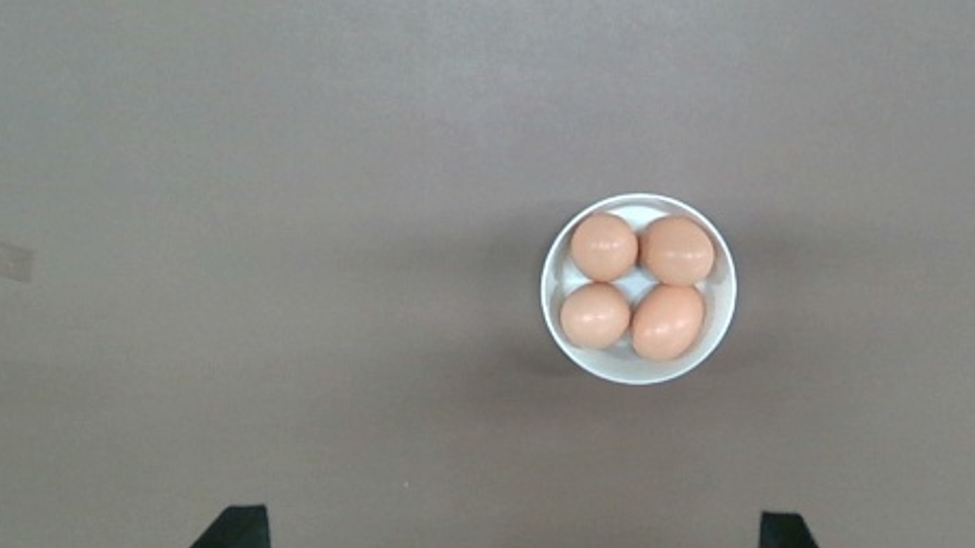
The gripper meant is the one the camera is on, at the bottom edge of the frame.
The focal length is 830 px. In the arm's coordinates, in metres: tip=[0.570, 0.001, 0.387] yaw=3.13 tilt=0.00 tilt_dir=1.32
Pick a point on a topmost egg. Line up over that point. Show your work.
Topmost egg: pixel (602, 239)
Where the gripper would land: (554, 255)
Offset right in the picture ≈ 0.030 m
Offset up in the picture ≈ 0.011 m
Picture right, in the arm's axes = (cos(yaw), sin(yaw)) = (cos(3.13), sin(3.13)) = (-1.000, 0.012)
Picture up, in the arm's axes = (-sin(yaw), cos(yaw)) = (-0.012, -1.000)
Move = offset right × picture right + offset up × picture up = 0.030 × (-1.000, 0.012) + 0.011 × (-0.012, -1.000) = (-0.030, -0.011) m
New position = tip + move = (0.570, 0.001) + (-0.030, -0.011) = (0.540, -0.010) m
Distance to move = √((-0.030)² + (-0.011)²) = 0.032 m
Lined up already (within 0.02 m)? 0.032 ≥ 0.02, so no
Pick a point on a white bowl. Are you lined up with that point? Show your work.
White bowl: pixel (621, 364)
Where the gripper would land: (554, 255)
Offset right in the picture ≈ 0.042 m
Offset up in the picture ≈ -0.071 m
Picture right, in the arm's axes = (cos(yaw), sin(yaw)) = (cos(3.13), sin(3.13)) = (-1.000, 0.012)
Picture up, in the arm's axes = (-sin(yaw), cos(yaw)) = (-0.012, -1.000)
Move = offset right × picture right + offset up × picture up = 0.042 × (-1.000, 0.012) + (-0.071) × (-0.012, -1.000) = (-0.041, 0.072) m
New position = tip + move = (0.570, 0.001) + (-0.041, 0.072) = (0.529, 0.073) m
Distance to move = √((-0.041)² + 0.072²) = 0.083 m
Lined up (within 0.02 m)? 0.083 ≥ 0.02, so no
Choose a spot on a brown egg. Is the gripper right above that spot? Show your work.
Brown egg: pixel (668, 319)
Where the gripper would land: (554, 255)
Offset right in the picture ≈ 0.070 m
Offset up in the picture ≈ -0.038 m
Picture right, in the arm's axes = (cos(yaw), sin(yaw)) = (cos(3.13), sin(3.13)) = (-1.000, 0.012)
Picture up, in the arm's axes = (-sin(yaw), cos(yaw)) = (-0.012, -1.000)
Move = offset right × picture right + offset up × picture up = 0.070 × (-1.000, 0.012) + (-0.038) × (-0.012, -1.000) = (-0.070, 0.039) m
New position = tip + move = (0.570, 0.001) + (-0.070, 0.039) = (0.500, 0.040) m
Distance to move = √((-0.070)² + 0.039²) = 0.080 m
Lined up (within 0.02 m)? 0.080 ≥ 0.02, so no
